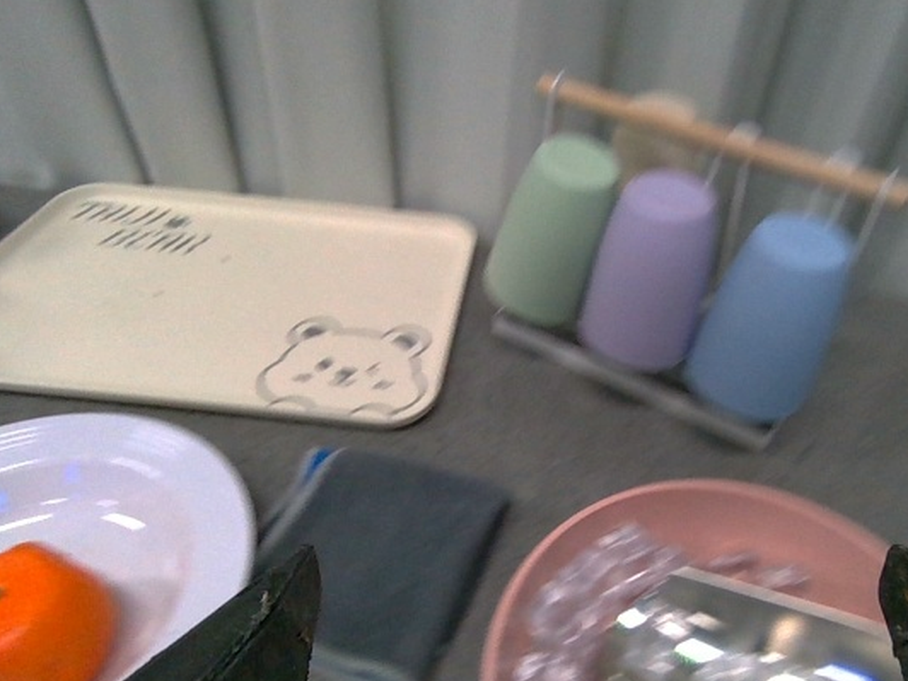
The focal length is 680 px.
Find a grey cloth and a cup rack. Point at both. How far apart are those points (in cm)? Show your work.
Grey cloth: pixel (400, 531), depth ~ 37.8 cm
Cup rack: pixel (835, 173), depth ~ 40.2 cm
Offset in the image plane ~ 32.8 cm
Depth offset = 40.2 - 37.8 = 2.4 cm
Distance = sqrt(offset in the image plane**2 + depth offset**2) = sqrt(32.8**2 + 2.4**2) = 32.9 cm
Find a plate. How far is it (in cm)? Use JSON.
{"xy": [133, 497], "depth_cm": 39.0}
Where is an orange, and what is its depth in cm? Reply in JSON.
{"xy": [50, 611], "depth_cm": 29.4}
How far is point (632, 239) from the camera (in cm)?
39.3
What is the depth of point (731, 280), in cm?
38.8
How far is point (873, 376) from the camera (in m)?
0.549
